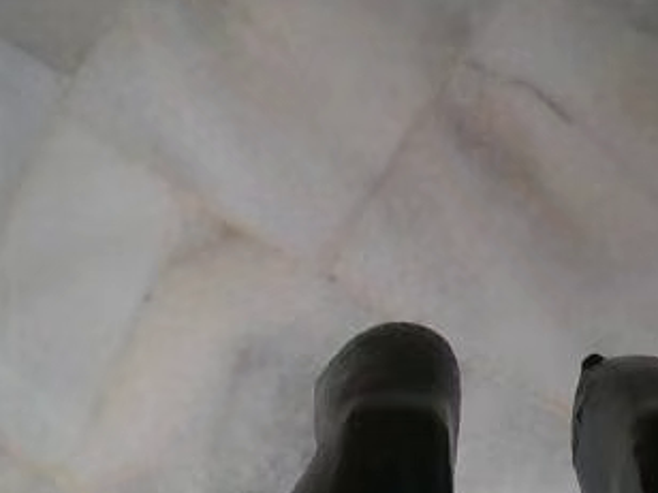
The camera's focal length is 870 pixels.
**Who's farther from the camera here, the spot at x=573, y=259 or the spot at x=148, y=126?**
The spot at x=148, y=126 is farther.

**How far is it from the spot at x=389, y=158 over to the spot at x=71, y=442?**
Roughly 34.0 cm in a straight line.

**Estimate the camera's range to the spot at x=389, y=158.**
66.5 cm from the camera.

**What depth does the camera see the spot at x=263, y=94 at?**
The depth is 70.0 cm.

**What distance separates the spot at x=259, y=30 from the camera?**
Maybe 70.7 cm.

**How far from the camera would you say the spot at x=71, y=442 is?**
70.9 cm or so.

